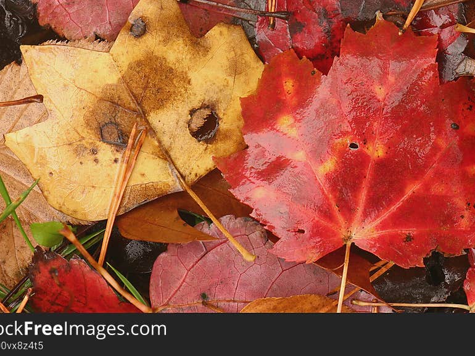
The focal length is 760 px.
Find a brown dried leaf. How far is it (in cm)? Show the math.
Position in the image: (169, 219)
Opposite edges: (121, 232), (233, 195)
Span in the image = √((233 - 121)² + (232 - 195)²) = 118 px
Actual span ≈ 4.2 cm
Depth = focal length × actual span / span in the image = 760 × 4.2 / 118 = 27.1 cm
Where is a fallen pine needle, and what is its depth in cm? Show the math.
Position in the image: (121, 186)
Opposite edges: (99, 263), (137, 123)
Span in the image = √((137 - 99)² + (263 - 123)²) = 145 px
Actual span ≈ 5.1 cm
Depth = focal length × actual span / span in the image = 760 × 5.1 / 145 = 26.7 cm
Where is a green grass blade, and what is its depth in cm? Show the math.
Position in the image: (128, 285)
Opposite edges: (107, 261), (147, 305)
Span in the image = √((147 - 107)² + (305 - 261)²) = 59 px
Actual span ≈ 2.1 cm
Depth = focal length × actual span / span in the image = 760 × 2.1 / 59 = 27.1 cm
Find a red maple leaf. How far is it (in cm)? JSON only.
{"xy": [362, 153], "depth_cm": 24.6}
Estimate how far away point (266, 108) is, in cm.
24.9
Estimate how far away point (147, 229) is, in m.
0.267
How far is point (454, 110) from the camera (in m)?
0.250
